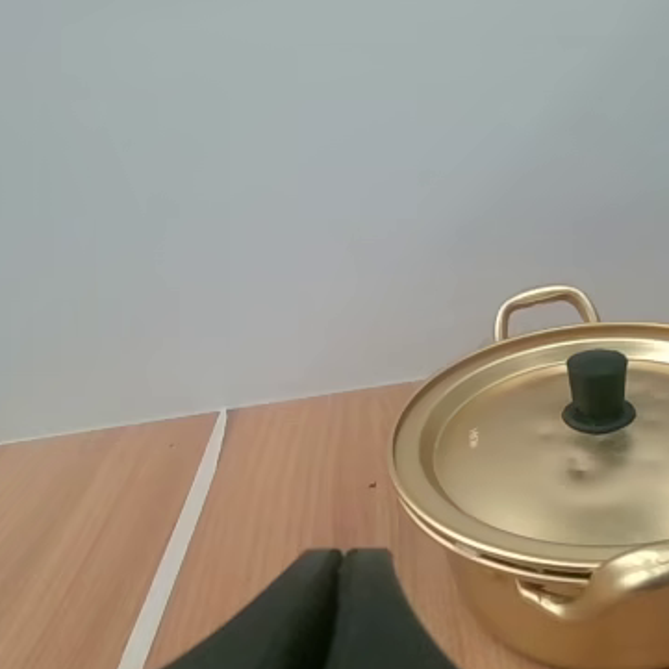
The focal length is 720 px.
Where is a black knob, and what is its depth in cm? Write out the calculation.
Pixel: (599, 391)
Endpoints: (598, 349), (598, 434)
Size in pixels = 434 - 349 = 85 px
True size ≈ 3.3 cm
Distance from the camera = focal length · true size / size in pixels = 720 · 3.3 / 85 = 28.0 cm
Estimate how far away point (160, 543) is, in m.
0.391
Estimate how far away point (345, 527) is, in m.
0.379
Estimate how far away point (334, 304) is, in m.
0.478
